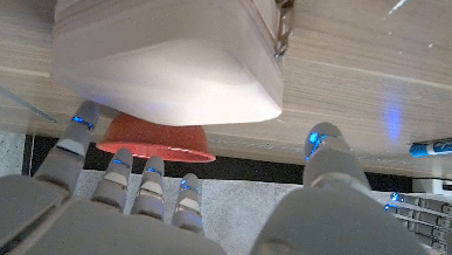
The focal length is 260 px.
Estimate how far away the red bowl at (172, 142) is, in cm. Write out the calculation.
Actual span ≈ 12.1 cm
Opposite edges: (106, 131), (206, 147)
Span in the image = √((206 - 106)² + (147 - 131)²) = 101 px
Depth = focal length · actual span / span in the image = 260 · 12.1 / 101 = 31.1 cm
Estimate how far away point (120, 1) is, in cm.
9.9
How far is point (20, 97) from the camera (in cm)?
35.8
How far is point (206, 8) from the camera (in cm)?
8.7
